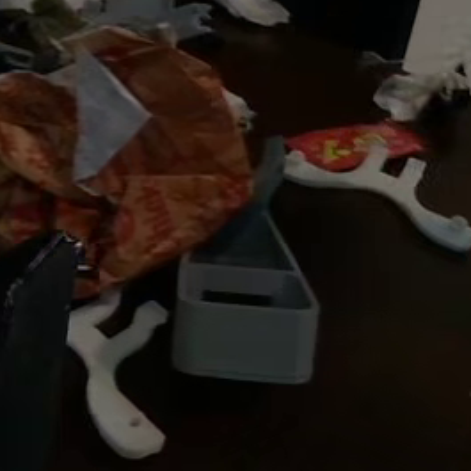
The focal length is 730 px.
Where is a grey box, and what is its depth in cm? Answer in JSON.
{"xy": [246, 313], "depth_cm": 24.8}
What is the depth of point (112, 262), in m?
0.29
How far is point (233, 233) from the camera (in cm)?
29.9
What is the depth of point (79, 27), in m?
0.47
